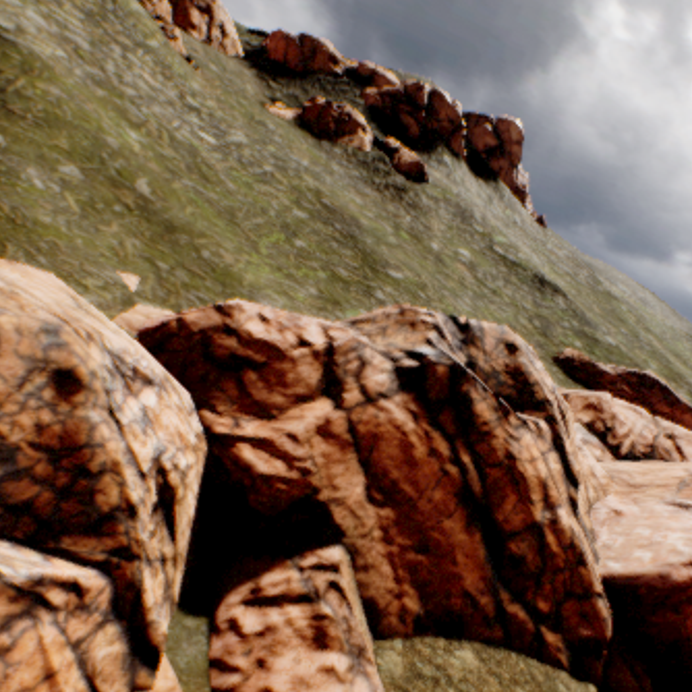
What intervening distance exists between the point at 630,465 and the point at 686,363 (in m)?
35.8

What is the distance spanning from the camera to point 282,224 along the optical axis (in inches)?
1637

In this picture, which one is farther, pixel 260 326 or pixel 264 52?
pixel 264 52

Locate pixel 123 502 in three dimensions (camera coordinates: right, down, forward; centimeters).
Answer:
(-411, 306, 1324)

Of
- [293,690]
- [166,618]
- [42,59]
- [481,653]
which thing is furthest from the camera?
[42,59]

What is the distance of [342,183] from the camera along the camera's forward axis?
55205mm

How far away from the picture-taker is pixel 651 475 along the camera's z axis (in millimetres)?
29808

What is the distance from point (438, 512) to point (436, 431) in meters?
2.53

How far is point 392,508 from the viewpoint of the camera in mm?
18666

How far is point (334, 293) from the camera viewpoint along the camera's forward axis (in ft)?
121

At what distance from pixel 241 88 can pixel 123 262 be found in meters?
37.4

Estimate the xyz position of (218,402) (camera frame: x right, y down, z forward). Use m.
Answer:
(-3.37, 1.72, 19.40)

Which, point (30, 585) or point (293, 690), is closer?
point (30, 585)

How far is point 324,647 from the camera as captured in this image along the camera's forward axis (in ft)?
48.0

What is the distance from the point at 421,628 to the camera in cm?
1775

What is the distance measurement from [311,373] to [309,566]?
6.04 m

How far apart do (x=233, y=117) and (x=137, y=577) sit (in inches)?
1844

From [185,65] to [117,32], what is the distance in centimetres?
671

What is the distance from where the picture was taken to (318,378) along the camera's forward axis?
66.9ft

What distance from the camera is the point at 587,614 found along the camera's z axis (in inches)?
770

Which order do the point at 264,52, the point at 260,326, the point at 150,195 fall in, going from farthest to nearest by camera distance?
the point at 264,52 → the point at 150,195 → the point at 260,326

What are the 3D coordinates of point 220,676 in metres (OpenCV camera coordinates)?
(-2.73, 7.34, 14.41)

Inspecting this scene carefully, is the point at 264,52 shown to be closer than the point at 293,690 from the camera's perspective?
No
